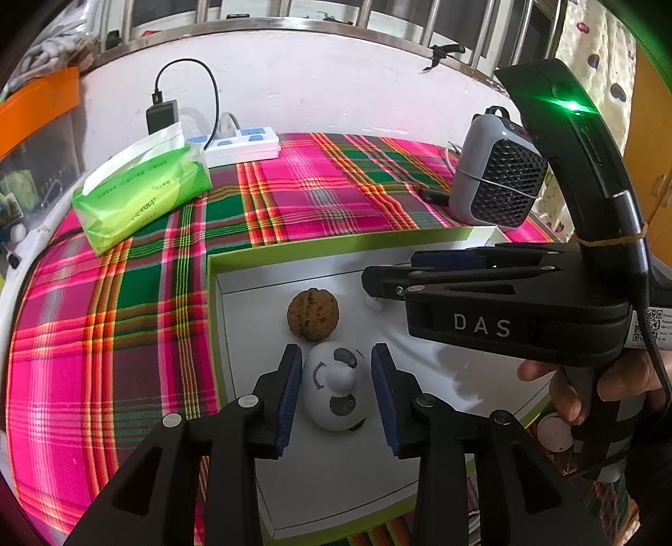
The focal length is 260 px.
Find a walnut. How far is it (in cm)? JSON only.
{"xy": [313, 310], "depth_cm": 13.4}
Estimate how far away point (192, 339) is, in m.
0.14
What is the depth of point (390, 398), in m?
0.08
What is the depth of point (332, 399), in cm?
10.7
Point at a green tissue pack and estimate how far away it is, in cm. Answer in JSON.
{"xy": [136, 196], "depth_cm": 17.2}
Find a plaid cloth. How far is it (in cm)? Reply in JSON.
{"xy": [150, 370], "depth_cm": 11.7}
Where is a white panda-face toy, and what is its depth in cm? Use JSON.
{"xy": [337, 391], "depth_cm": 10.8}
